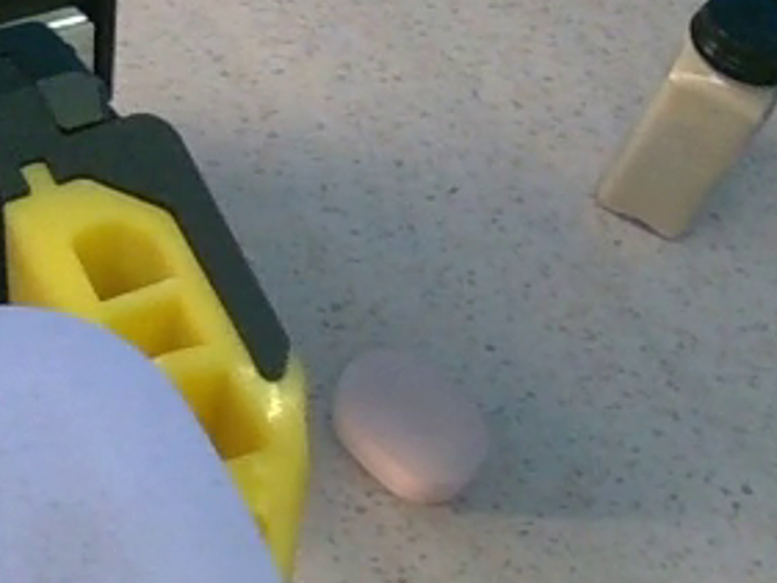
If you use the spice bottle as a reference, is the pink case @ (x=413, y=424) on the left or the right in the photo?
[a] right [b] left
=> [b]
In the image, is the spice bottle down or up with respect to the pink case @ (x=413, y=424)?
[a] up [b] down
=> [a]
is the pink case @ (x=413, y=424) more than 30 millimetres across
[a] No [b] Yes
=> [b]
